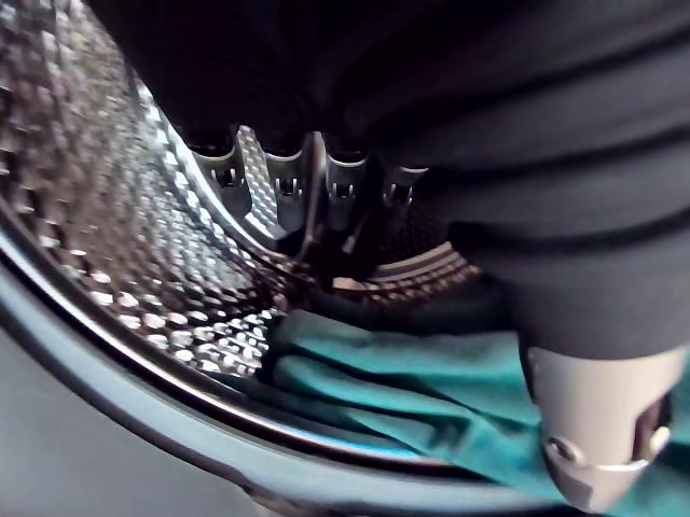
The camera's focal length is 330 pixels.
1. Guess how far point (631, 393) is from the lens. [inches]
Looks like 4 in.
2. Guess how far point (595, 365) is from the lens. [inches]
Looks like 4 in.
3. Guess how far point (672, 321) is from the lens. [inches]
Looks like 3 in.
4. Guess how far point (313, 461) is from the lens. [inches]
Looks like 6 in.
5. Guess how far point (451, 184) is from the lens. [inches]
Looks like 3 in.
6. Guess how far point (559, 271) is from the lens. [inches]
Looks like 3 in.
